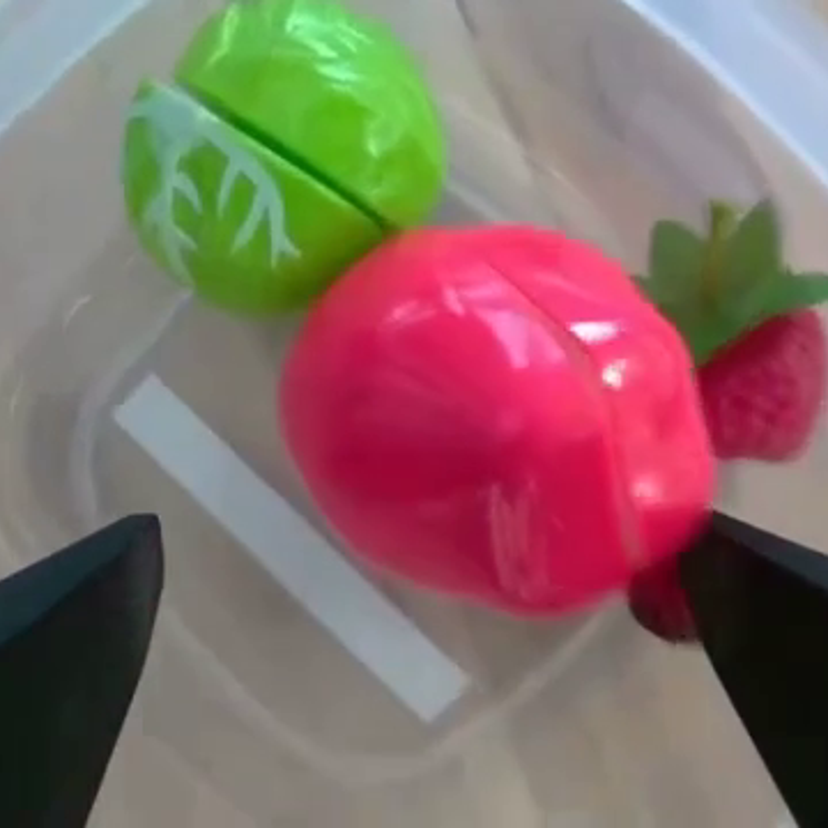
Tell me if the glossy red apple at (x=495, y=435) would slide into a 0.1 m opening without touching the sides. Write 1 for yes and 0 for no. 1
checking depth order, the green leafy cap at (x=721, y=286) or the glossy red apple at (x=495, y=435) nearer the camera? The glossy red apple
